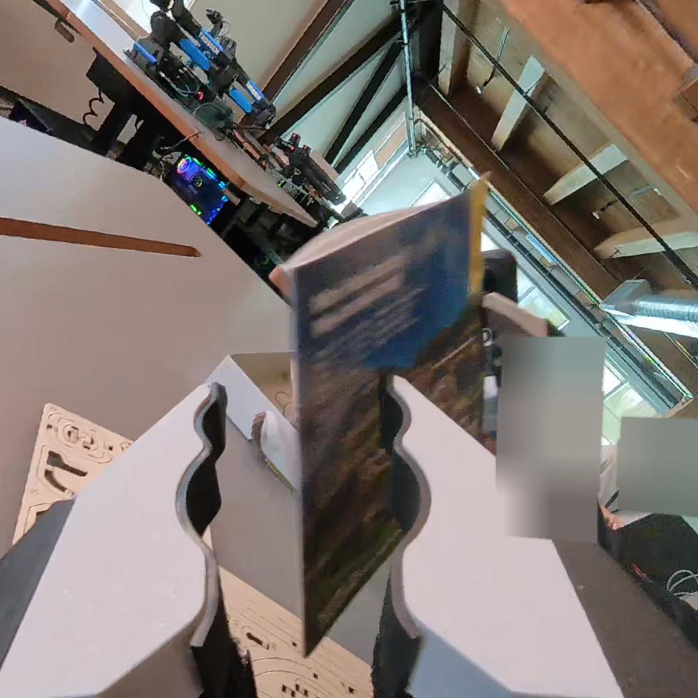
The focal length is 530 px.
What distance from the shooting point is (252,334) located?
1.963ft

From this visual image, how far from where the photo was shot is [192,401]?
0.385 feet

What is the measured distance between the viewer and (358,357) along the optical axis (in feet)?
0.510

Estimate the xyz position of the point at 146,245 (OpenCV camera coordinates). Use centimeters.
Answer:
(-21.3, -9.7, 56.0)

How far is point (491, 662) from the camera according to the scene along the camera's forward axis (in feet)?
0.202

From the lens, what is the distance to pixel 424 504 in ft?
0.294

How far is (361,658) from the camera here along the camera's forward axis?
0.280m

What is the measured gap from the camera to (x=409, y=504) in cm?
10.1

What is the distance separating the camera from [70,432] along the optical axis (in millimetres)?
238

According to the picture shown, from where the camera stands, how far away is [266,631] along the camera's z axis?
22.4 cm
